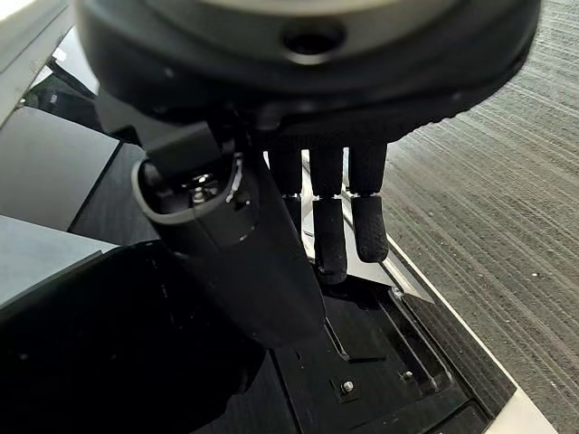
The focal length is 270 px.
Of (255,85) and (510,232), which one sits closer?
(255,85)

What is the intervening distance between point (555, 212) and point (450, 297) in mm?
268

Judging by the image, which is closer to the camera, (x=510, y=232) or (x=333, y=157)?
(x=333, y=157)

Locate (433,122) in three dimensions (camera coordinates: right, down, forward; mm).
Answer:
(34, -25, 64)

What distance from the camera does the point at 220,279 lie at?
0.072 metres

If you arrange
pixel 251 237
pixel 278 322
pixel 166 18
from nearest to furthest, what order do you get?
pixel 166 18, pixel 251 237, pixel 278 322

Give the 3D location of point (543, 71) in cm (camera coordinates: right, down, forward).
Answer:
(61.0, -37.5, 64.7)

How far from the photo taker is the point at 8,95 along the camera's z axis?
0.457ft

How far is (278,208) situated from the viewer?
0.072m

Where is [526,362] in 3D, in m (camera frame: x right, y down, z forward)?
(0.446, 0.254, 0.513)

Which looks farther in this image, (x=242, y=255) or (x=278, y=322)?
(x=278, y=322)

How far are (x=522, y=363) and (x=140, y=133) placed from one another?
28.09 inches

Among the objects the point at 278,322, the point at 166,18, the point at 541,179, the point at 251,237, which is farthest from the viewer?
the point at 541,179

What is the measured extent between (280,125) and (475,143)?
2.697 ft

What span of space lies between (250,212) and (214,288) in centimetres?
2.6

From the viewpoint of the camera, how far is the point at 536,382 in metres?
0.494

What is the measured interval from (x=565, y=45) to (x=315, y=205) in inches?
35.72

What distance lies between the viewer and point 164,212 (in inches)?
2.41

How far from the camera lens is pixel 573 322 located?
487 millimetres

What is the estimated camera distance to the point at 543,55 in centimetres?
65.7

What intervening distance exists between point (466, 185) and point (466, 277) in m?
0.228

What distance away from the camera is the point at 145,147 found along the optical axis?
54mm

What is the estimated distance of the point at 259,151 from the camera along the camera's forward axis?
0.223ft
